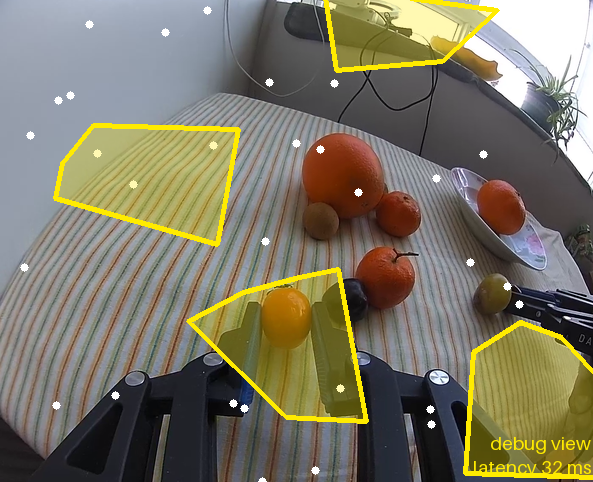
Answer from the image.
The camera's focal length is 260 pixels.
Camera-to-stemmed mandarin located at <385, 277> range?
I'd say 14.1 centimeters.
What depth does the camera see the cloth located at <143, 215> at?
That's 15.6 centimeters.
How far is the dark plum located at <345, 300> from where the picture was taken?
The dark plum located at <345, 300> sits about 13.6 centimeters away.
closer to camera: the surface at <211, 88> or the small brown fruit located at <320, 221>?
The small brown fruit located at <320, 221> is closer to the camera.
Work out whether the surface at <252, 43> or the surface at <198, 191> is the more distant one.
That's the surface at <252, 43>.
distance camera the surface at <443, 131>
50.3 centimeters.
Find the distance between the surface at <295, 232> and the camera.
It's roughly 18.1 centimeters from the lens.
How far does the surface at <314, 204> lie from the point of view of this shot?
Approximately 18.1 centimeters.
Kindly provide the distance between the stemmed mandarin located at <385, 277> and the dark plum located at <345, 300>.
About 2.7 centimeters, straight-line.
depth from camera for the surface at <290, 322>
The surface at <290, 322> sits about 10.9 centimeters away.
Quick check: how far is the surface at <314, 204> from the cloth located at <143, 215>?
~12.0 centimeters
